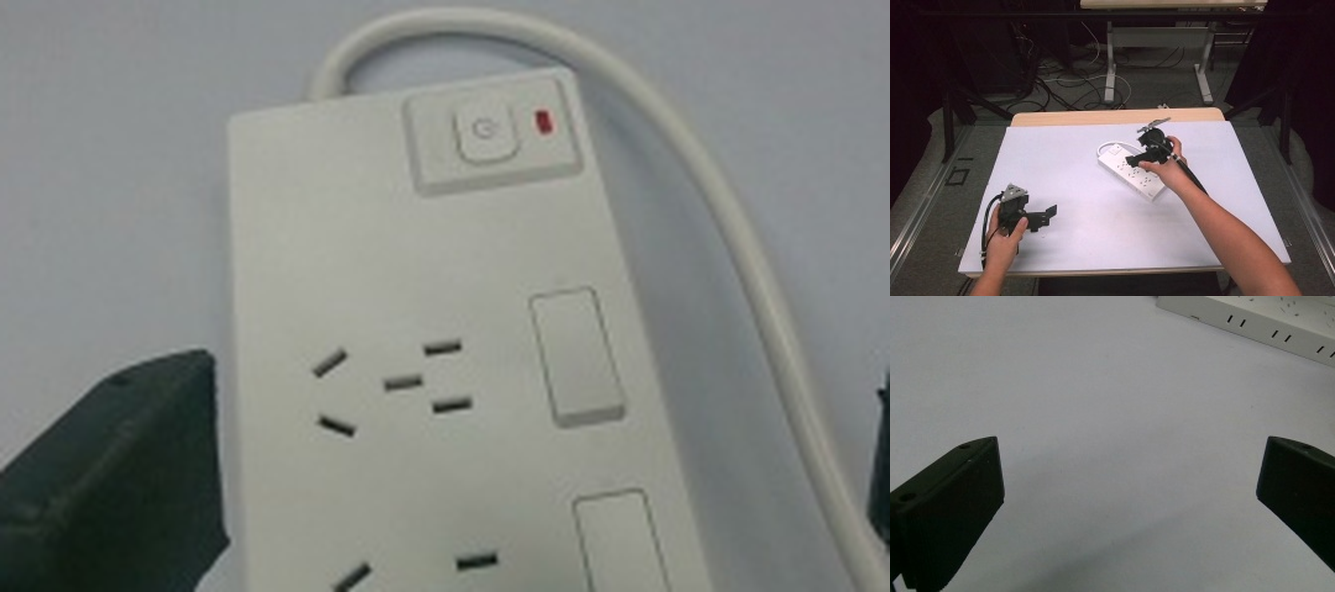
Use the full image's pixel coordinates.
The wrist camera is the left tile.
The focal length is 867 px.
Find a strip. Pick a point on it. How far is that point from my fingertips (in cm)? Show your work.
Where the fingertips would meet: pixel (535, 395), depth ≈ 11.2 cm
Strip: pixel (463, 526), depth ≈ 16.1 cm
Ahead = object depth - fingertip depth = 16.1 - 11.2 = 4.9 cm
Right of the fingertips ≈ -1.0 cm
Down from the fingertips ≈ 2.7 cm
Straight-line distance = sqrt(ahead^2 + right^2 + down^2) = sqrt(4.9^2 + (-1.0)^2 + 2.7^2) = 5.7 cm
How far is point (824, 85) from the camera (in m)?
0.23
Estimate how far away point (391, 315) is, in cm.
18.1
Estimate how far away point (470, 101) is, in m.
0.20
